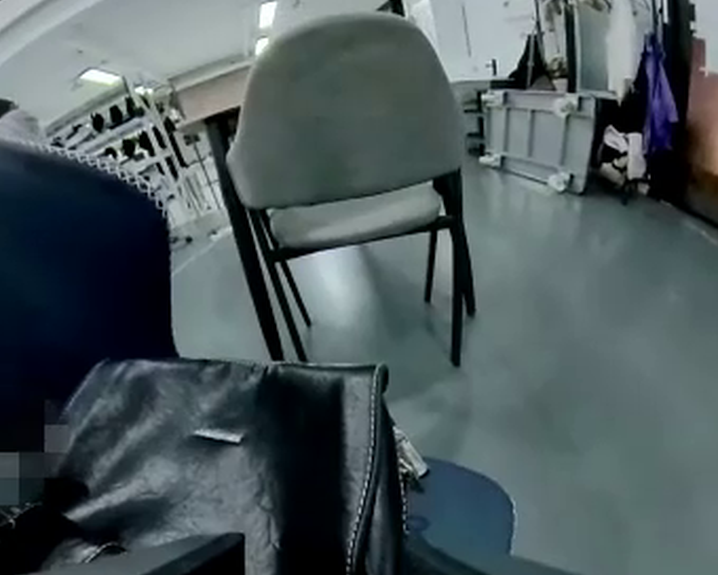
In this image, the depth of point [231, 119] is roughly 66.9 centimetres.
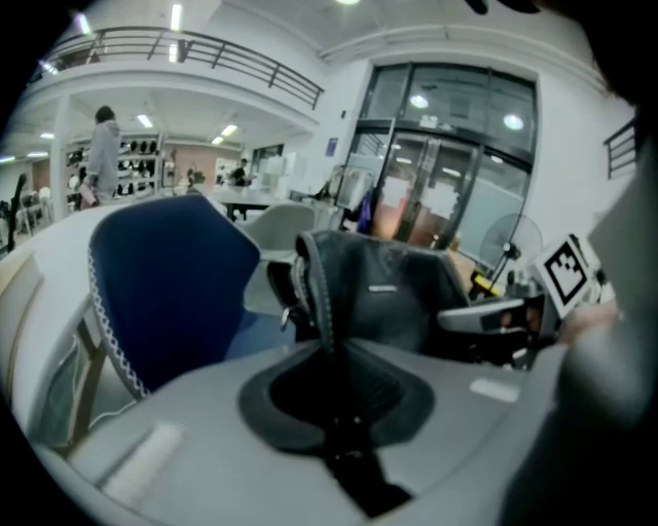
In this image, the depth of point [304, 137] is roughly 352.0 centimetres.
